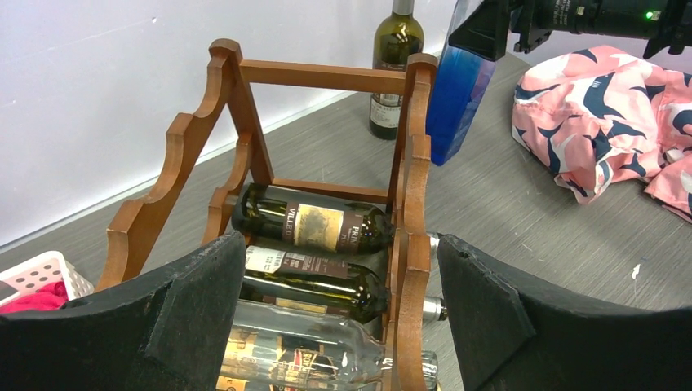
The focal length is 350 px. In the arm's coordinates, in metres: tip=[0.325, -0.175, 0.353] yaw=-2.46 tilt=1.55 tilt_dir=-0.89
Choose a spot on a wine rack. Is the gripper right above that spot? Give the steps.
Wine rack: pixel (414, 187)
Spot straight below the gripper: (346, 364)
Offset right in the image ≈ 0.056 m
Offset up in the image ≈ 0.102 m
Image right, in the arm's axes = (cos(yaw), sin(yaw)) = (cos(-2.46), sin(-2.46)) = (-0.777, -0.630)
Image up, in the arm's axes = (-sin(yaw), cos(yaw)) = (0.630, -0.777)
Move = offset right · image right + offset up · image up = 0.056 · (-0.777, -0.630) + 0.102 · (0.630, -0.777) = (0.021, -0.115) m
Target = tip + move = (0.325, -0.175) + (0.021, -0.115) = (0.346, -0.290) m
Distance to move = √(0.021² + (-0.115)²) = 0.117 m
Lined up (within 0.02 m)? 0.117 ≥ 0.02, so no
